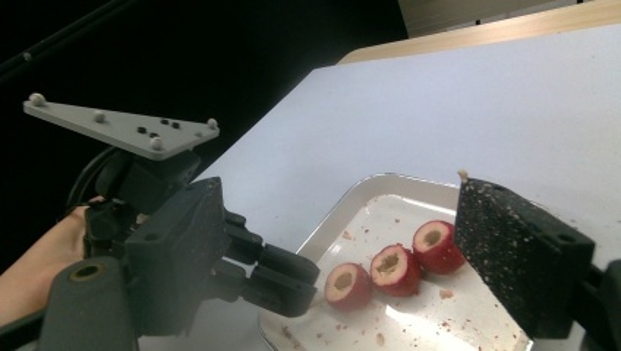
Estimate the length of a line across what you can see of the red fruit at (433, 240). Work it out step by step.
Actual size ~ 3.0 cm
Edges: (428, 223), (445, 274)
Size in pixels = sqrt((445 - 428)**2 + (274 - 223)**2) = 54 px
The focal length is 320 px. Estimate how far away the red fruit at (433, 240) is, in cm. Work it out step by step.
Depth = focal length * actual size / size in pixels = 320 * 3.0 / 54 = 17.8 cm
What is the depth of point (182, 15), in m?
0.998
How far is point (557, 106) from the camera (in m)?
0.240
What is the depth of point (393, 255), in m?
0.192
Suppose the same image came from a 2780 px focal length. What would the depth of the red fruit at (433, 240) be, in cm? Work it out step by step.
Depth = focal length * actual size / size in pixels = 2780 * 3.0 / 54 = 154.4 cm
